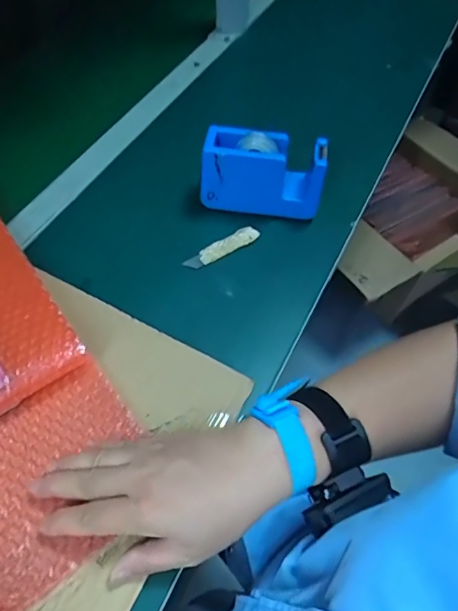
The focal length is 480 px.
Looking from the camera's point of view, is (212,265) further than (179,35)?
No

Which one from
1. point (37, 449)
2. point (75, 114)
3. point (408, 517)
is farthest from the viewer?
point (75, 114)

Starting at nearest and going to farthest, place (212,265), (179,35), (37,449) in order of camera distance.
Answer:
(37,449) → (212,265) → (179,35)

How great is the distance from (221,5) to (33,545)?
777mm

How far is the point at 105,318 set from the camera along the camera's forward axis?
46.5cm

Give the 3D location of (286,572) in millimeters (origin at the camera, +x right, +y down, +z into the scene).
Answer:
(44, 206, 378)

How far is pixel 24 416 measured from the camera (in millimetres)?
401

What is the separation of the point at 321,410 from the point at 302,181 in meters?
0.277

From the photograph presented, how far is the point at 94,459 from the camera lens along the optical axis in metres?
0.355

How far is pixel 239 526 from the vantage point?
0.327 metres

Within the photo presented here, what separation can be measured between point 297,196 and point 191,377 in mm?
227

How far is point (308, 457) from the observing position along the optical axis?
0.338 meters

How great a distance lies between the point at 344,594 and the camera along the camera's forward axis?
255 mm

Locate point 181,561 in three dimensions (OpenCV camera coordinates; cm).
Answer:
(-3.2, 17.2, 32.7)

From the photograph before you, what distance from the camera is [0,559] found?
340 mm

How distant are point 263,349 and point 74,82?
0.794 metres

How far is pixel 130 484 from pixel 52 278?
23.5cm

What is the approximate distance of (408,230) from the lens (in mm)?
1320

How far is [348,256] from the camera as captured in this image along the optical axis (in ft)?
3.590

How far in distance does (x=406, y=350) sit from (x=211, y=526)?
0.206 m

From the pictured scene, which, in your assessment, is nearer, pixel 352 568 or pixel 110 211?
pixel 352 568

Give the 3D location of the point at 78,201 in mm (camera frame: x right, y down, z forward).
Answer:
(-173, -120, 550)

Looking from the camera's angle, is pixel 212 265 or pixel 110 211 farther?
pixel 110 211
